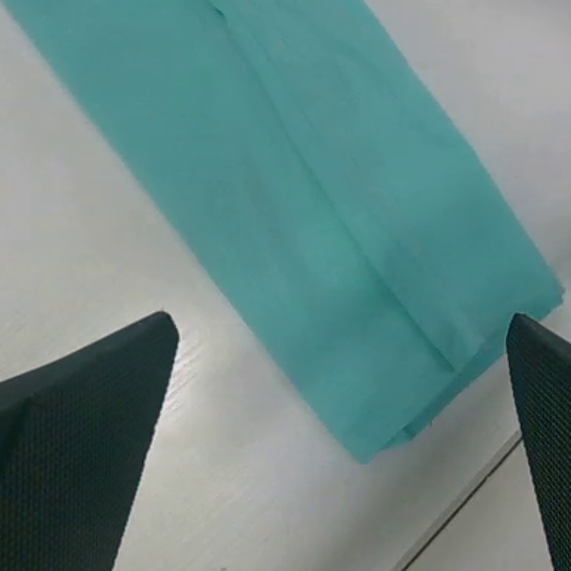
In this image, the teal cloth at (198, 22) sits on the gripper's left.
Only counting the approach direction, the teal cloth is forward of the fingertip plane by 297 mm.
